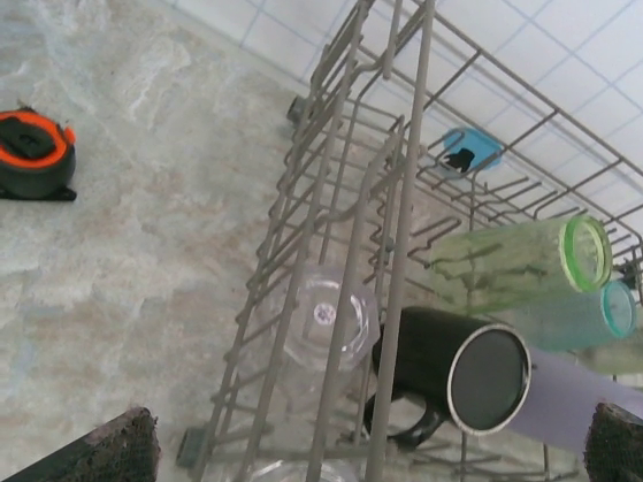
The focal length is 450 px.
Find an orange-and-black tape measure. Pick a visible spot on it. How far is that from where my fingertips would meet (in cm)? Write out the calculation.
Where the fingertips would meet: at (373, 431), depth ~ 9.6 cm
Orange-and-black tape measure: at (37, 147), depth ~ 29.9 cm
Forward = object depth - fingertip depth = 29.9 - 9.6 = 20.3 cm
Right of the fingertips ~ -22.2 cm
Down from the fingertips ~ -11.9 cm
Distance = sqrt(forward**2 + right**2 + down**2) = sqrt(20.3**2 + (-22.2)**2 + (-11.9)**2) = 32.4 cm
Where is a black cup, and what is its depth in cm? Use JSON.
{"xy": [461, 365], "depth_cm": 30.2}
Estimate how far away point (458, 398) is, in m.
0.302
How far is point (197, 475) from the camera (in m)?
0.286
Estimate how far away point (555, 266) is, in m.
0.336
